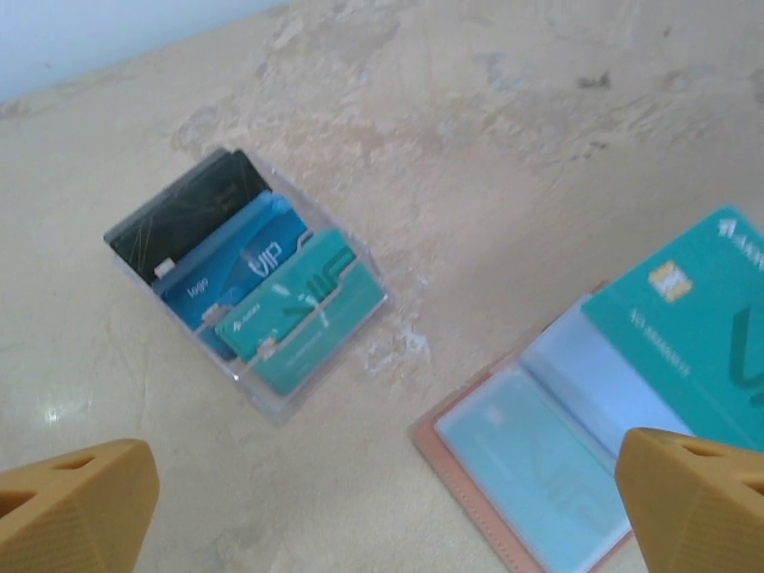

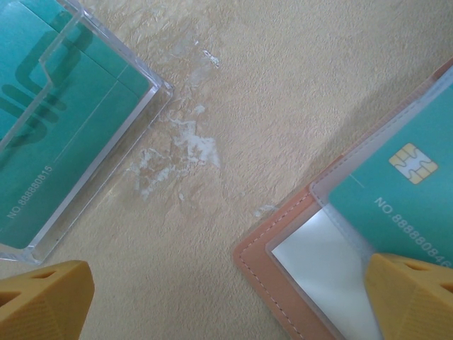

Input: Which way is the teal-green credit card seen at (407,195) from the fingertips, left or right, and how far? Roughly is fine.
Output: right 6cm
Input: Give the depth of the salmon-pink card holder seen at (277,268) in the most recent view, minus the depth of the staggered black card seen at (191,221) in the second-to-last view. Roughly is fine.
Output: -16cm
